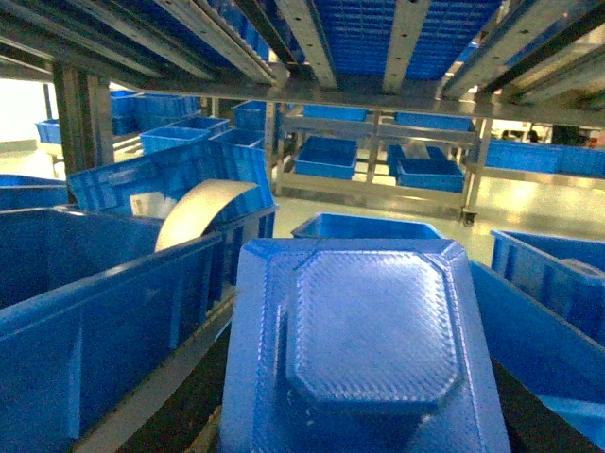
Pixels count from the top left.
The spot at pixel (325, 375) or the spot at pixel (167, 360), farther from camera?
spot at pixel (167, 360)
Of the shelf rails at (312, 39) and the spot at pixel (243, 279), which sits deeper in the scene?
shelf rails at (312, 39)
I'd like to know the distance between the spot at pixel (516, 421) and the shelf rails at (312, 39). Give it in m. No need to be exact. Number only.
0.61
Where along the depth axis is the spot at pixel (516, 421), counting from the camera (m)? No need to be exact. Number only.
0.06
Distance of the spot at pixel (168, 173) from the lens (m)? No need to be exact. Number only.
0.73
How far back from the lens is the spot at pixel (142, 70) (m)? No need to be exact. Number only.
0.91
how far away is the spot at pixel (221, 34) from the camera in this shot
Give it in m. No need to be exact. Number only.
0.59
